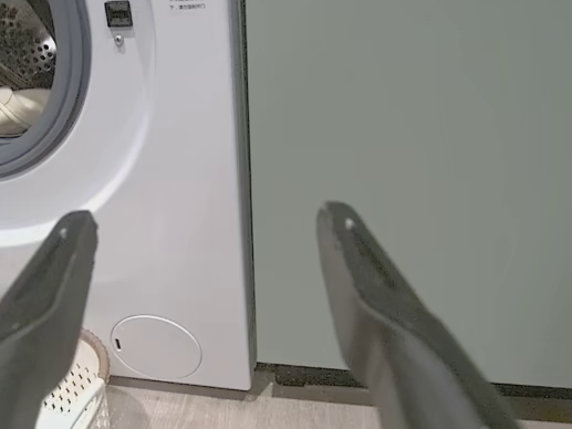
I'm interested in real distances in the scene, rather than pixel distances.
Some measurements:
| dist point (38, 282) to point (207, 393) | 68 cm |
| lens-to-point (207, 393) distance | 72 cm |
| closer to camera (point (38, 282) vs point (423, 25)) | Point (38, 282) |
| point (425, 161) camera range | 49 cm |
